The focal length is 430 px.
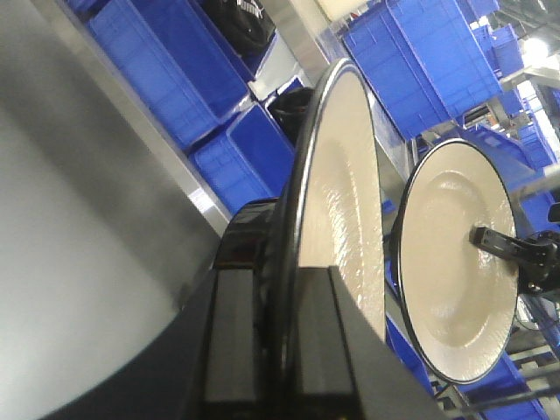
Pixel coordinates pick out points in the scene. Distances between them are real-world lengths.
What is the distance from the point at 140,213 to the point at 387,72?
93.9cm

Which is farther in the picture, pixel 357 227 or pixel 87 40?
pixel 87 40

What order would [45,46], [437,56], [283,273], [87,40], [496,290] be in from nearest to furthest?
1. [283,273]
2. [496,290]
3. [87,40]
4. [437,56]
5. [45,46]

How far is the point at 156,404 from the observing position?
64 mm

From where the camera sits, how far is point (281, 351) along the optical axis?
3.64 inches

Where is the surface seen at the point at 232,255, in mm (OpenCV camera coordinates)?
(-12, 21, 141)

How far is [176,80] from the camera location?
108.6 centimetres

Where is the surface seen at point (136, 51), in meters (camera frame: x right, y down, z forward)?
(-0.333, -0.351, 1.076)

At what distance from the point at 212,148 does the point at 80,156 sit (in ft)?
1.779

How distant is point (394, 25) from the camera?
1.214m

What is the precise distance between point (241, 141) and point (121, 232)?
19.27 inches

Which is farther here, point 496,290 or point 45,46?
point 45,46

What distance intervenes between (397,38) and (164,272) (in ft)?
3.437

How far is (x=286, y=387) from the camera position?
86 millimetres

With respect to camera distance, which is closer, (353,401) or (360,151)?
(353,401)

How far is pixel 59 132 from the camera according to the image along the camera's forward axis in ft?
4.595

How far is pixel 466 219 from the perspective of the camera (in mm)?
451

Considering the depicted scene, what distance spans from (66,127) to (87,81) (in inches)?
10.75

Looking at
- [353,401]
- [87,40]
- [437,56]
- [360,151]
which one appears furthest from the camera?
[437,56]

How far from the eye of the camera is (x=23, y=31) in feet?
4.654

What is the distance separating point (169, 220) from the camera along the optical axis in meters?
1.623

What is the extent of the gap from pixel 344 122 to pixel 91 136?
4.806ft

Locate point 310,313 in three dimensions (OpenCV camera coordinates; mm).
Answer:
(9, 27, 95)
